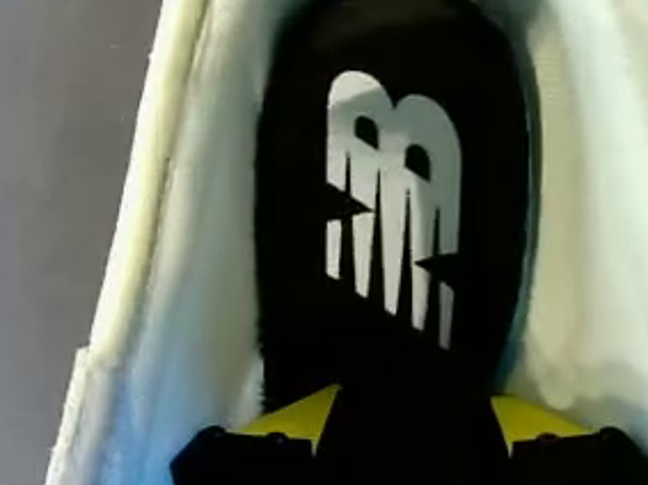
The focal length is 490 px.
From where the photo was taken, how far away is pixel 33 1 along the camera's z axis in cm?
17.1

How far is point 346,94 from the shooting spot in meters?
0.097

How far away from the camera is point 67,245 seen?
16.3 cm

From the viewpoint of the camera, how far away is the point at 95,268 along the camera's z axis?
0.160 metres

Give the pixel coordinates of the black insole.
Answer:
(397, 197)

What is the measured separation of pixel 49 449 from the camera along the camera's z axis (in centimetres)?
16.9

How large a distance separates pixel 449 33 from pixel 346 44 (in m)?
0.022

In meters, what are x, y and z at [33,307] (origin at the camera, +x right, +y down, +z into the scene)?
(-0.117, 0.027, 0.168)

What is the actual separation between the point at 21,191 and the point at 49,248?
2.8cm

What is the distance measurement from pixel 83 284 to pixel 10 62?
0.349 ft

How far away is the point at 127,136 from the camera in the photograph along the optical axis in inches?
6.17

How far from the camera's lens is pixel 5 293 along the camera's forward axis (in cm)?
17.1

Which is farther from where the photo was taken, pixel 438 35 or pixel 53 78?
pixel 53 78

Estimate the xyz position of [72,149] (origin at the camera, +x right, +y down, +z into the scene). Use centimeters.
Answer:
(-9.6, -3.2, 16.3)

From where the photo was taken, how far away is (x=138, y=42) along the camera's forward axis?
0.514 feet

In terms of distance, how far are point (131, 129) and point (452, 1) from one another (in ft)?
0.379
